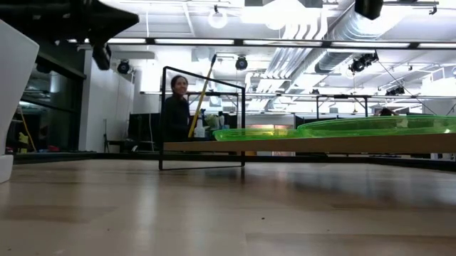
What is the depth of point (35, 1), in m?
0.40
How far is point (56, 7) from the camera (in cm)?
36.0
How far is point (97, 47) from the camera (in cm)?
43.4
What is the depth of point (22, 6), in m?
0.35
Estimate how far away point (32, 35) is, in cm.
37.0
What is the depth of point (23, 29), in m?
0.36
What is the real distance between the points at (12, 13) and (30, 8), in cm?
2.6
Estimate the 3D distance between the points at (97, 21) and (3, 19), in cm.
13.2
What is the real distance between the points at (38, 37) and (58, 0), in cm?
6.9
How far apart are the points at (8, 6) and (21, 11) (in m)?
0.02
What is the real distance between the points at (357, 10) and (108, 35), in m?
0.48
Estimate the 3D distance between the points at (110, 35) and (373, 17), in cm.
47.9
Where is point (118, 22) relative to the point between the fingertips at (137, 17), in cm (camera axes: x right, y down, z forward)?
-2.6, 1.6, -1.6
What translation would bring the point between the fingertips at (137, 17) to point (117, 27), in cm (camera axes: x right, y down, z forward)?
-3.0, 2.1, -1.0
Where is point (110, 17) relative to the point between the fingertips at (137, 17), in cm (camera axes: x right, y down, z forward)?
-3.4, 1.4, -2.9
